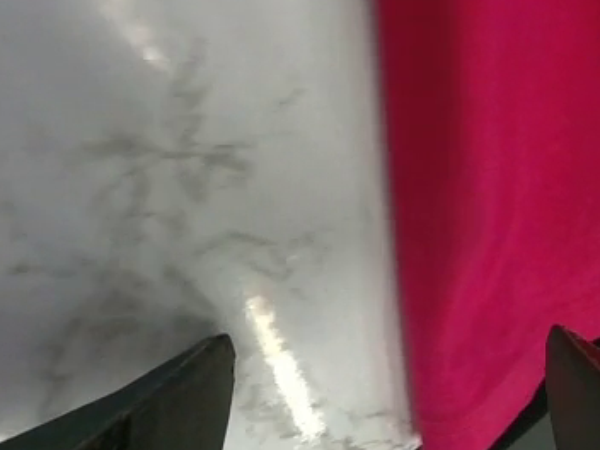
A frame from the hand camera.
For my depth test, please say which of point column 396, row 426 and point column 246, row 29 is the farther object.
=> point column 396, row 426
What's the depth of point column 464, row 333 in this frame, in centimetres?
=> 18.4 centimetres
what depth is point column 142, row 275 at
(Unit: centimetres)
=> 13.6 centimetres
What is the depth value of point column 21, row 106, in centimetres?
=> 11.3 centimetres
